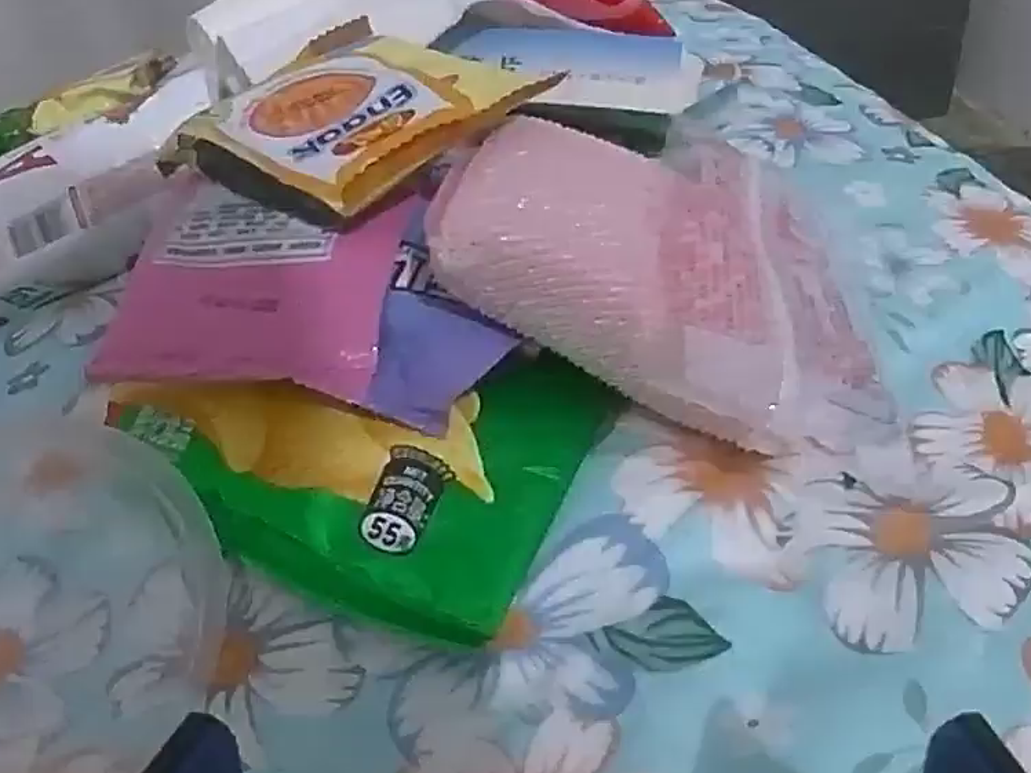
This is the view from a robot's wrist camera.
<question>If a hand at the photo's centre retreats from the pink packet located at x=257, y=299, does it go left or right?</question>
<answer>right</answer>
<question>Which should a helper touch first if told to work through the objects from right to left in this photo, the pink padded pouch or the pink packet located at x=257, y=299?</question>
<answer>the pink padded pouch</answer>
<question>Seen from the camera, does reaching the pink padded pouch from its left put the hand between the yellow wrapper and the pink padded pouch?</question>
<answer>yes</answer>
